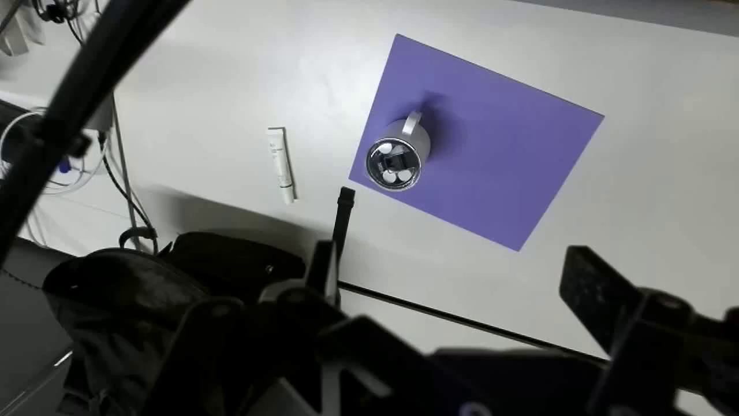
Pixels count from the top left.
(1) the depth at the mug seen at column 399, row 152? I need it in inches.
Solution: roughly 24.5in
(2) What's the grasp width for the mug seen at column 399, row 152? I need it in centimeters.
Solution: roughly 7.5cm
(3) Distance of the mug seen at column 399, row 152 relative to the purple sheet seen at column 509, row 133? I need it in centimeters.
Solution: roughly 17.9cm
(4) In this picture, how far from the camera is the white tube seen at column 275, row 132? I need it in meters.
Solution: roughly 0.757m
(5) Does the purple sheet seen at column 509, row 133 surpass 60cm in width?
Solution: no
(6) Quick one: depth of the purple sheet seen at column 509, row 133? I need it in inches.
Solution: roughly 25.8in
